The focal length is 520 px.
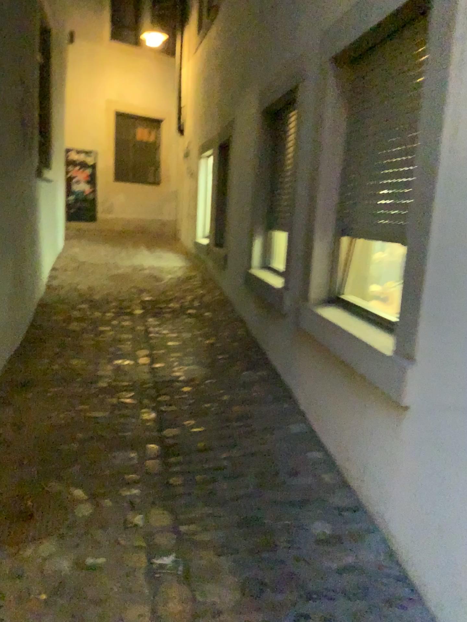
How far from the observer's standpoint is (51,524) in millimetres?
1788

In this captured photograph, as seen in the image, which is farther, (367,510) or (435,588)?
(367,510)

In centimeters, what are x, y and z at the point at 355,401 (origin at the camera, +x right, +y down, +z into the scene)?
(47, 37, 200)

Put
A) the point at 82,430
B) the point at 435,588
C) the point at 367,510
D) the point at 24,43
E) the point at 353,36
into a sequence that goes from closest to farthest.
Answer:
the point at 435,588 < the point at 367,510 < the point at 353,36 < the point at 82,430 < the point at 24,43

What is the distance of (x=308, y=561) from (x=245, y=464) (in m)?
0.61

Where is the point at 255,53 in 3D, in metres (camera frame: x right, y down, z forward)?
(0.17, -1.90, 3.92)

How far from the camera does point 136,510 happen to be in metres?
1.92

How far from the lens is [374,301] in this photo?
2.09 meters

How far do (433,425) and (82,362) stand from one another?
2.36 meters

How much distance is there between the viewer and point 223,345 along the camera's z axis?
3.76 meters

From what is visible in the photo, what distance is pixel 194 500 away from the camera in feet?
6.55

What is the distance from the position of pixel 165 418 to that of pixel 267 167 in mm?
1903

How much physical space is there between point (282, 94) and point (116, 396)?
2.09m

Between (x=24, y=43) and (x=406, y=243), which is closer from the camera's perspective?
(x=406, y=243)

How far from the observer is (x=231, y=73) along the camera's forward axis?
4781 mm

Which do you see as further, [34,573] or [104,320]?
[104,320]

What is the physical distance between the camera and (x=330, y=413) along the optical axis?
2240 mm

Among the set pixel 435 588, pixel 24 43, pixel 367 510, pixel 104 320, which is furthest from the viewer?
pixel 104 320

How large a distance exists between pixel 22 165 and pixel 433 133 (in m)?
3.21

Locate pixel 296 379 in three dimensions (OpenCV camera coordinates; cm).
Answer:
(33, 39, 270)

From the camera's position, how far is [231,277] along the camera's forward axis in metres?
4.64

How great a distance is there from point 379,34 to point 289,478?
1.78 m

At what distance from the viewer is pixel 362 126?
2.22 m
